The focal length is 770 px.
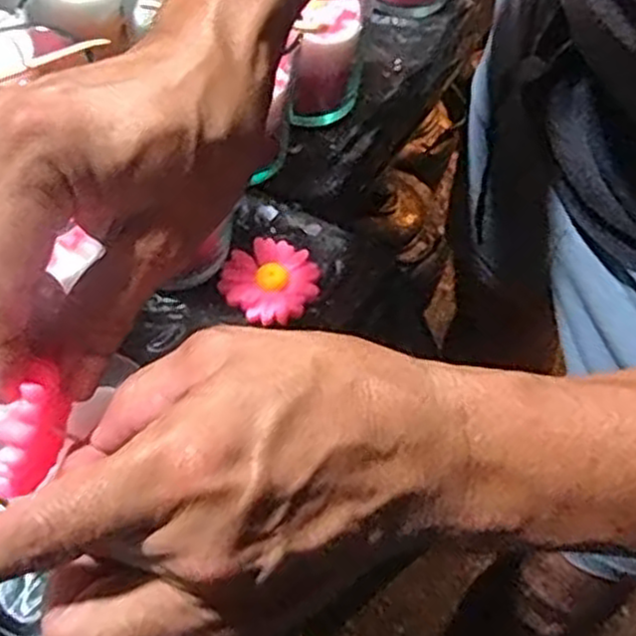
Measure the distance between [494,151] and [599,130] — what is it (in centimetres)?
10.0

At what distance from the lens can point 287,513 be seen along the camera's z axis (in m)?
0.20

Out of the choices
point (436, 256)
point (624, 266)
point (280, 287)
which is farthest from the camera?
point (436, 256)

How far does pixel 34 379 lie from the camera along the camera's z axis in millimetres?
242

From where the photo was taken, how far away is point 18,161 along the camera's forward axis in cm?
21.3

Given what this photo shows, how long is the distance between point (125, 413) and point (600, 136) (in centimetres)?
31.3

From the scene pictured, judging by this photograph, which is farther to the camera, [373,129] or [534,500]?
[373,129]

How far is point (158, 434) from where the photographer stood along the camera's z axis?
19.9 centimetres

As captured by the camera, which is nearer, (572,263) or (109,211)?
(109,211)

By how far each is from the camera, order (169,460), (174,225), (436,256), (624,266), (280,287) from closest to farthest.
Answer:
(169,460), (174,225), (280,287), (624,266), (436,256)

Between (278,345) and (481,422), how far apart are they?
6.4cm

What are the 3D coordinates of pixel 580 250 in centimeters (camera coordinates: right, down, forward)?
(16.4, -4.3, 48.9)

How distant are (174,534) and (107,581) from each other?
37 mm

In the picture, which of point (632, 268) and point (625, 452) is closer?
point (625, 452)

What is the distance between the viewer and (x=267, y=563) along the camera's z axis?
8.00 inches

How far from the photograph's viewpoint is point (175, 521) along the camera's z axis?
0.20 m

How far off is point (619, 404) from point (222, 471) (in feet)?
0.41

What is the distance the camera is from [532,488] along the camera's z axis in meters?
0.23

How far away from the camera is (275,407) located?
0.21m

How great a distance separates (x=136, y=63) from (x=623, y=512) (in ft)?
0.68

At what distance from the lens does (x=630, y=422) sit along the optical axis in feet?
0.77

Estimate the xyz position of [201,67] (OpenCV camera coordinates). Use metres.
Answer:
(-0.039, -0.083, 0.247)

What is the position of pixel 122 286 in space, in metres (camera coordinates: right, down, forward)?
(-0.065, -0.011, 0.251)
